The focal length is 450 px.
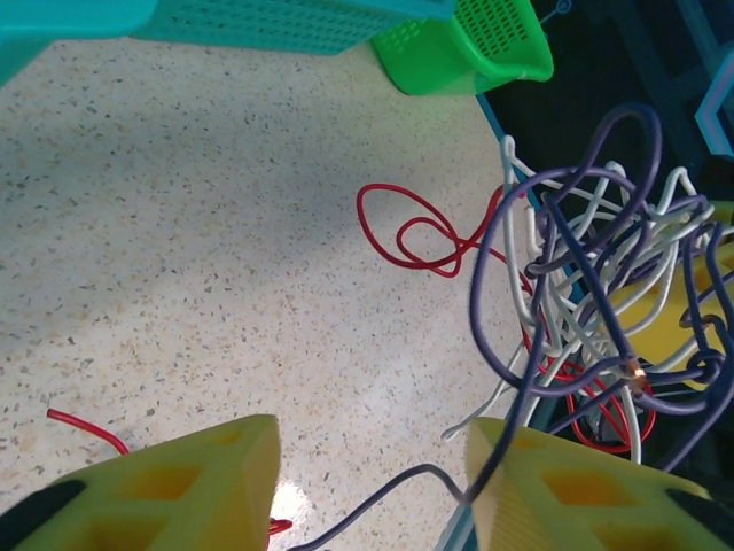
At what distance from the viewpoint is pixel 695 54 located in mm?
499

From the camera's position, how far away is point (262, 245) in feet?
0.935

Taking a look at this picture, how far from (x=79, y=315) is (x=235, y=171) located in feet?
0.425

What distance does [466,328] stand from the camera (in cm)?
41.2

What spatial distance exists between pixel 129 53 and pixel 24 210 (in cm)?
11.9

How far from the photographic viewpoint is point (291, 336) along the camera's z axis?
279 millimetres

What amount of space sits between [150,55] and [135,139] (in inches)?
2.47

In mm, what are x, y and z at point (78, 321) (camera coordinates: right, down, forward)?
(-132, 22, 202)

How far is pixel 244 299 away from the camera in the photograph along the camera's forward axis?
0.868 ft

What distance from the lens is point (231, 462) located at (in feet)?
0.228

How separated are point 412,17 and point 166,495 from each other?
0.320m

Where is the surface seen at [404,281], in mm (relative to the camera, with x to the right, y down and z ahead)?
(31, 6, 372)

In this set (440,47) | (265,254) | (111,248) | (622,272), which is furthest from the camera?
(440,47)

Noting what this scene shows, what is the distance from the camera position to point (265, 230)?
291 millimetres

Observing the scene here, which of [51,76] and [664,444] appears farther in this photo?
[664,444]

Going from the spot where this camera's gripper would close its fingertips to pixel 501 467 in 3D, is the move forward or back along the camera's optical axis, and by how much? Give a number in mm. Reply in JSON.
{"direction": "back", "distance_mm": 24}

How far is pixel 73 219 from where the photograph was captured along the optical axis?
0.701ft

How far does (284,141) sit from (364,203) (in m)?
0.080

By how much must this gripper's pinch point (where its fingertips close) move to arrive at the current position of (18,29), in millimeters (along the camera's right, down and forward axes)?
(-98, -102, 30)

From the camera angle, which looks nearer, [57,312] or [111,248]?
[57,312]

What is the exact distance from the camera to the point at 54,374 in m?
0.190

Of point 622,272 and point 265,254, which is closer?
point 622,272

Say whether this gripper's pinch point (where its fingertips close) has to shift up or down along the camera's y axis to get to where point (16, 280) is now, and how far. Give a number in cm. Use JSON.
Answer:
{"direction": "up", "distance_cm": 3.2}

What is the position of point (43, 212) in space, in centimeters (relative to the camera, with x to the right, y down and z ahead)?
(-15.1, -2.9, 20.6)

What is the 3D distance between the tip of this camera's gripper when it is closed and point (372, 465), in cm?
21.6

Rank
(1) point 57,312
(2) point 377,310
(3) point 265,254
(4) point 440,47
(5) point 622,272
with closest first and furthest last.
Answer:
1. (5) point 622,272
2. (1) point 57,312
3. (3) point 265,254
4. (2) point 377,310
5. (4) point 440,47

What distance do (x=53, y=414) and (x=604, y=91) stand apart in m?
0.643
